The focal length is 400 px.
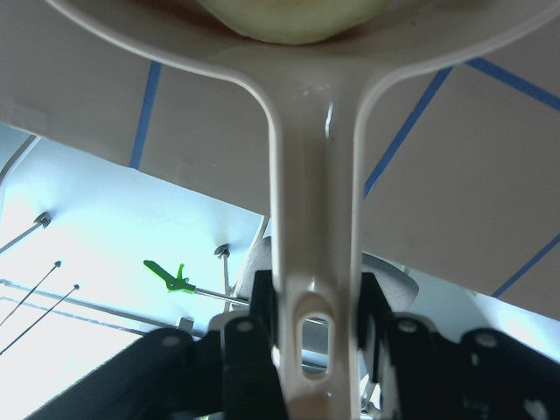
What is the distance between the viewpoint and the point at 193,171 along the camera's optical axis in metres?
0.40

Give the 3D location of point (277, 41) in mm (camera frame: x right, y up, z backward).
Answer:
(-2, 62, -150)

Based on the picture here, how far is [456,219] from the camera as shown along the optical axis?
428 mm

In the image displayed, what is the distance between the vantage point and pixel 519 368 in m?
0.09

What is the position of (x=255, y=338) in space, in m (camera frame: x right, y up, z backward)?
(-0.007, -0.033, -0.104)

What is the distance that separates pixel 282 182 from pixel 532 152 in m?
0.35

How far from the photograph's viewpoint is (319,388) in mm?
149

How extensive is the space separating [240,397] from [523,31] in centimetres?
14.8

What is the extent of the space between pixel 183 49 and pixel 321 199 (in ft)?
0.23

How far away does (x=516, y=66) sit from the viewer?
1.145 feet

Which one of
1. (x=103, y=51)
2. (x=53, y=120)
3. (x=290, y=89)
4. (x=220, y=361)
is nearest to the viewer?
(x=220, y=361)

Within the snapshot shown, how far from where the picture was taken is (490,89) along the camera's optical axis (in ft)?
1.17

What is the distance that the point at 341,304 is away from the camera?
14.1 cm

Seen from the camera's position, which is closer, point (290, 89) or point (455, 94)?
point (290, 89)

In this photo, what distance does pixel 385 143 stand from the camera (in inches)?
15.14

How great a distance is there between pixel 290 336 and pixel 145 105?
0.970 feet

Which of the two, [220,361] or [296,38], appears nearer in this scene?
[220,361]

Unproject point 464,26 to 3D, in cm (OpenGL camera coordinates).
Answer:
(6.6, 6.7, -14.7)

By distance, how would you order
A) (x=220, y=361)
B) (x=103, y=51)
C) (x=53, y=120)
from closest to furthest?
(x=220, y=361) → (x=103, y=51) → (x=53, y=120)

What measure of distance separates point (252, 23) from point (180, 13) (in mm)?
34

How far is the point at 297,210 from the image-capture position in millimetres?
139

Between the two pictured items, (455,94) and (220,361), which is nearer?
(220,361)

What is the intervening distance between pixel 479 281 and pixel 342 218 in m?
0.41
